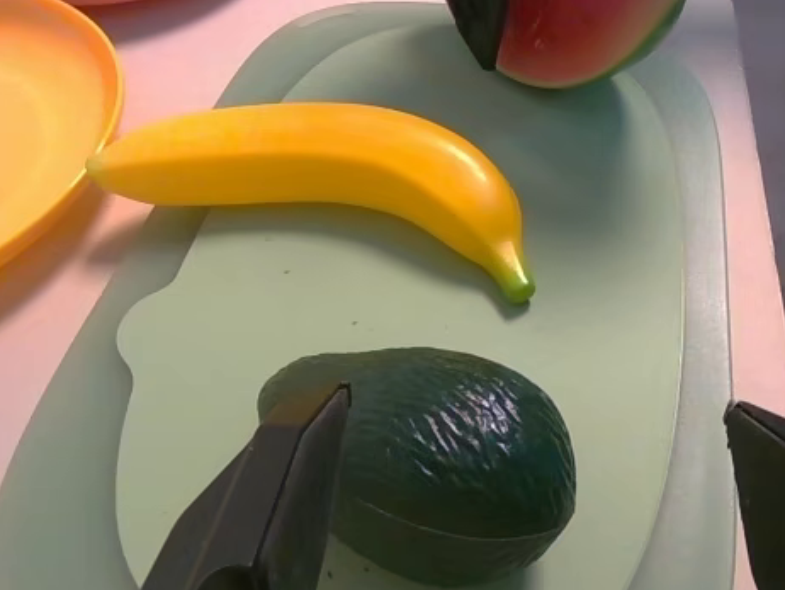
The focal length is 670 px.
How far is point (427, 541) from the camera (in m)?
0.159
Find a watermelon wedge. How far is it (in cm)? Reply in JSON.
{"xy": [547, 28], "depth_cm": 28.5}
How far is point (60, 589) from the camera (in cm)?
19.3
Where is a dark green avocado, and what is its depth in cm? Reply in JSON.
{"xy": [457, 480], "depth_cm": 15.3}
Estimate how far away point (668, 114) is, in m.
0.309
